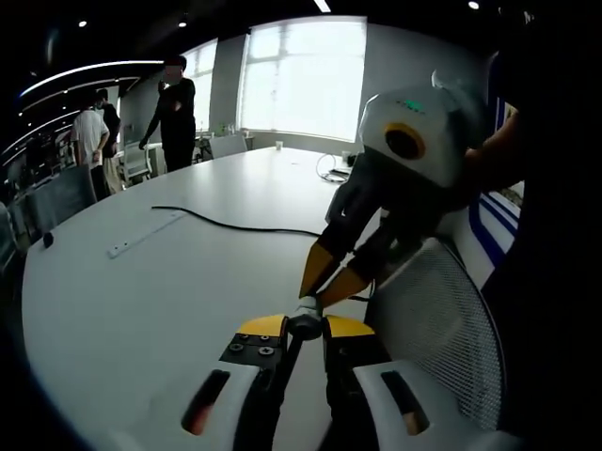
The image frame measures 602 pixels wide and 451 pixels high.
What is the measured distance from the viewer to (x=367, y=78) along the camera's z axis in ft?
5.510

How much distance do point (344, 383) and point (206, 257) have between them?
0.424 metres

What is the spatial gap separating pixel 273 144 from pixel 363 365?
2809 millimetres

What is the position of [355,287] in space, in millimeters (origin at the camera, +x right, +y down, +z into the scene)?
(37, 44, 138)

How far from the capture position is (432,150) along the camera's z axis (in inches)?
3.58

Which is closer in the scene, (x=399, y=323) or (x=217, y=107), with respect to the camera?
(x=399, y=323)

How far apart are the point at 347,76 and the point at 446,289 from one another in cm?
251.0

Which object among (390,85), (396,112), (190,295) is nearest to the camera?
(396,112)

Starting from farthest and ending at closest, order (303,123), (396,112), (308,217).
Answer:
1. (303,123)
2. (308,217)
3. (396,112)

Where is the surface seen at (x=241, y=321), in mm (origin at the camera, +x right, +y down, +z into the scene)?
(-101, 152, 283)

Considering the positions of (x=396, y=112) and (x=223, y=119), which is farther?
(x=223, y=119)

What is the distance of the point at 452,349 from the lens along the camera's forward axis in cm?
14.6

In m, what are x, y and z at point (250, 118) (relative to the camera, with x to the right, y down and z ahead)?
(-0.784, -1.600, 2.533)

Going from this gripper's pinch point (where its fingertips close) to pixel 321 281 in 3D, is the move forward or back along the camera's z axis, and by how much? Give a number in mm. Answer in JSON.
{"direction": "forward", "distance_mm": 37}

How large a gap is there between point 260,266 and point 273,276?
1.61 inches

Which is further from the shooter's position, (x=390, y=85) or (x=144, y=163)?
(x=144, y=163)

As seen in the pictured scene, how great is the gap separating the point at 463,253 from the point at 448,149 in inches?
91.04

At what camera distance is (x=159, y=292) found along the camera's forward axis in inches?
11.55

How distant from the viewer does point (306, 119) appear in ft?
7.483

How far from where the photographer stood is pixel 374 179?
0.487ft

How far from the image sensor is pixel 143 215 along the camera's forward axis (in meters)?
0.527

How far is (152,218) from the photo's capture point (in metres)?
0.519

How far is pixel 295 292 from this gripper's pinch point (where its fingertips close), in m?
0.248

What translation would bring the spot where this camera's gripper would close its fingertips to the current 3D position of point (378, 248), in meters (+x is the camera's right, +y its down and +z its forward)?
(0.051, -0.043, 0.023)

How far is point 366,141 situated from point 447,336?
233mm

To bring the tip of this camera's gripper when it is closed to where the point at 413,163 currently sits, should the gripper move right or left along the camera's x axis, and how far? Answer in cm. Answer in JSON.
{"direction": "right", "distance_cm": 6.7}

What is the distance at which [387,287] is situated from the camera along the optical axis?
33.0cm
